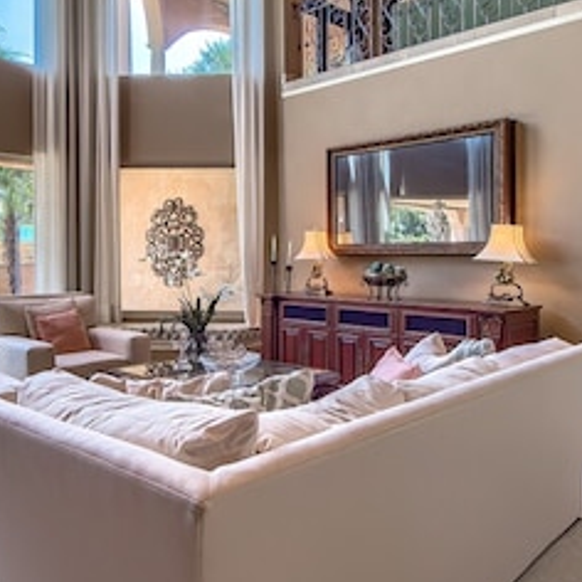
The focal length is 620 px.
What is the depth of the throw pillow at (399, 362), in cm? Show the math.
Opposite edges: (384, 351), (417, 377)
Actual span ≈ 17.6 cm
Span in pixels = √((417 - 384)² + (377 - 351)²) = 42 px
Distance from the camera = focal length · actual span / span in pixels = 620 · 17.6 / 42 = 259.8 cm
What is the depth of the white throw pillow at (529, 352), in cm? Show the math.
Opposite edges: (494, 363), (567, 341)
Actual span ≈ 29.4 cm
Span in pixels = √((567 - 494)² + (363 - 341)²) = 76 px
Distance from the camera = focal length · actual span / span in pixels = 620 · 29.4 / 76 = 239.8 cm
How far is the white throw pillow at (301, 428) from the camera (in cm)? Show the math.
Opposite edges: (257, 451), (344, 420)
Actual span ≈ 24.5 cm
Span in pixels = √((344 - 257)² + (451 - 420)²) = 92 px
Distance from the camera = focal length · actual span / span in pixels = 620 · 24.5 / 92 = 165.1 cm
